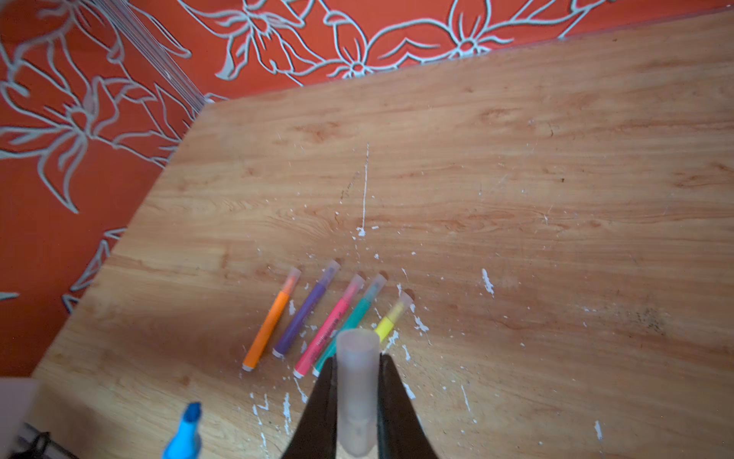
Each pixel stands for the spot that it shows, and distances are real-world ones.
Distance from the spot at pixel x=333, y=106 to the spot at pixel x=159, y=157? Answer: I get 49.7 cm.
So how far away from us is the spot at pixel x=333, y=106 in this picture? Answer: I'd estimate 55.3 cm.
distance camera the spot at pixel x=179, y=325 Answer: Approximately 40.4 cm.
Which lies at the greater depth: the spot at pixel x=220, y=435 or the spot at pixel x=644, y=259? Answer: The spot at pixel x=220, y=435 lies farther out.
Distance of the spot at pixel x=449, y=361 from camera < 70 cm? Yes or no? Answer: yes
